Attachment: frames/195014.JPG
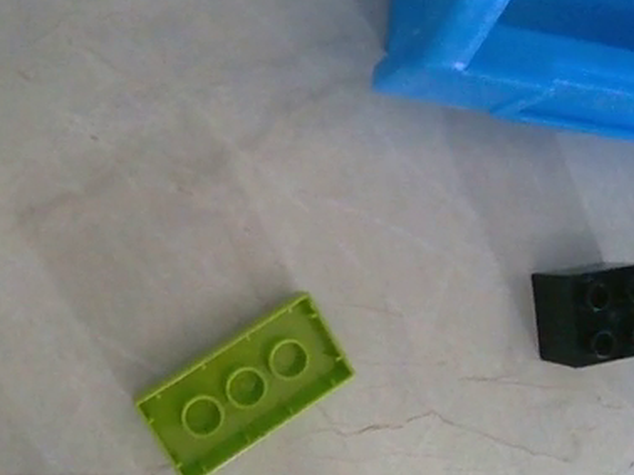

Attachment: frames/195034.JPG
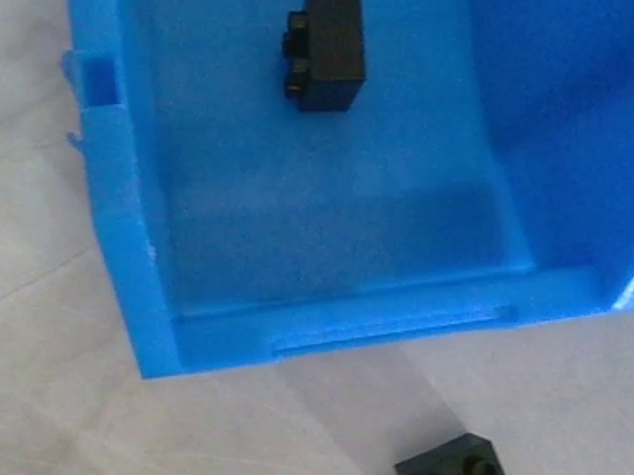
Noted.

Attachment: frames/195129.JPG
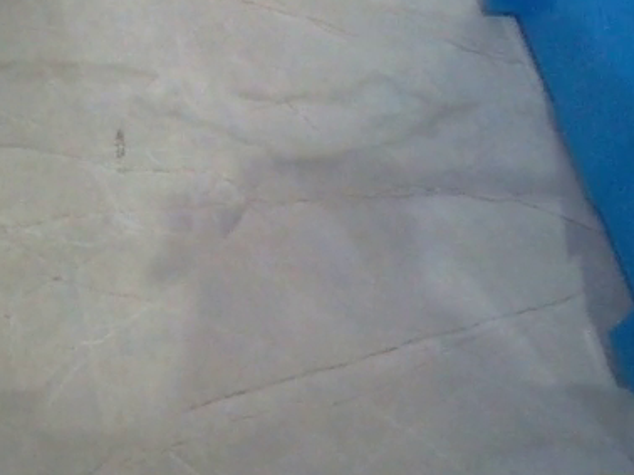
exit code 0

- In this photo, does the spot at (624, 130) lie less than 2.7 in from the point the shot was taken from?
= no
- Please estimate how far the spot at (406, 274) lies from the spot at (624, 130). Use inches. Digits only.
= 2.4
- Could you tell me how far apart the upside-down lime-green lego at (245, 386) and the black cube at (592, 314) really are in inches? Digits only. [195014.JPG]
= 4.7
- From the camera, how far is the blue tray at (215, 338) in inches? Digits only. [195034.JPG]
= 7.4
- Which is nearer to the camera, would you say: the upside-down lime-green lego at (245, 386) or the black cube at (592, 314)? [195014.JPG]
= upside-down lime-green lego
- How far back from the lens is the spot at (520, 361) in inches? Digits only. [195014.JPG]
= 9.7
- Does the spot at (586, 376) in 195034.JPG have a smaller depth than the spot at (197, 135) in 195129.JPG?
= no
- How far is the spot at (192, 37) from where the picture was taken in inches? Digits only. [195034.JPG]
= 10.1
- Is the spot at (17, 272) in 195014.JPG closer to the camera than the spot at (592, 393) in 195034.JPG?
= yes
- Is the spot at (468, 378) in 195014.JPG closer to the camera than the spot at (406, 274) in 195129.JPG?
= no
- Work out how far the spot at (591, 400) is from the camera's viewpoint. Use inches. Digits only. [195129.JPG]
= 6.0
